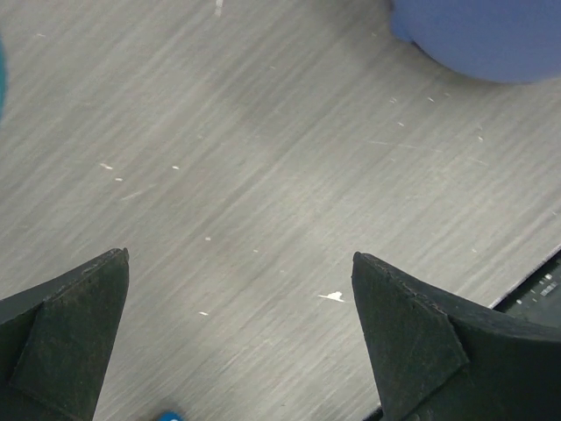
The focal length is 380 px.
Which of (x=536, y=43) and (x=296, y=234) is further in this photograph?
(x=296, y=234)

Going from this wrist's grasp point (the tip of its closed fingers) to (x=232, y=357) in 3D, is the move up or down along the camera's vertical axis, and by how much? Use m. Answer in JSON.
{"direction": "down", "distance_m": 0.117}

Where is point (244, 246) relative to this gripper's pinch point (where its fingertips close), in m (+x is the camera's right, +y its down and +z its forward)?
(-0.017, 0.015, 0.199)

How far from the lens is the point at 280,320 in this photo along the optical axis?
1.138 feet

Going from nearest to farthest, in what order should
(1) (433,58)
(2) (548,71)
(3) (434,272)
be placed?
(2) (548,71), (1) (433,58), (3) (434,272)

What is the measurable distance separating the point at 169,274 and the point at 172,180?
87mm

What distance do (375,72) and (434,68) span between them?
5.2cm

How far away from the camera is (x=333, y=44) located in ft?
1.154

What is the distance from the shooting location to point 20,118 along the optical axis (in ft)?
1.124

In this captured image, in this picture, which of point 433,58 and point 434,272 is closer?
point 433,58

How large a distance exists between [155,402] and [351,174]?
0.278 meters

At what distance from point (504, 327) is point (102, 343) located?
0.110 m

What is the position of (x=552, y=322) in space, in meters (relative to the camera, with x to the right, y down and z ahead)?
(0.237, 0.098, 0.352)

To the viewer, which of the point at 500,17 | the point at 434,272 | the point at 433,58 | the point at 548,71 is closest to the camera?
the point at 500,17

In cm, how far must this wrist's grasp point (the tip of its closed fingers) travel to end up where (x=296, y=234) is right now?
20.2

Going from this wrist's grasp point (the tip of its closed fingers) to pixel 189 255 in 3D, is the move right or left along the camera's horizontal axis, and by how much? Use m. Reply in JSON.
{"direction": "left", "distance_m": 0.068}

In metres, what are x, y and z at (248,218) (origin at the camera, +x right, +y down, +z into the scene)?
(-0.030, 0.008, 0.347)

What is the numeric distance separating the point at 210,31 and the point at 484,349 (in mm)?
353

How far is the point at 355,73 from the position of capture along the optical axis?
352 millimetres

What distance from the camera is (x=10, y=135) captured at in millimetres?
342

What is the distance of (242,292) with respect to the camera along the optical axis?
0.346 m

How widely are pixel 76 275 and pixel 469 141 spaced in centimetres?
34.6

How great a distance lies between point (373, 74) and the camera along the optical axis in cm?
35.2

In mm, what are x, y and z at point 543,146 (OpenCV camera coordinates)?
(230, -57, 355)

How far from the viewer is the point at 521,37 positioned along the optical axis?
9.75 inches

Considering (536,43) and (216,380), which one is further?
(216,380)

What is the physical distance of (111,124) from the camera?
13.59 inches
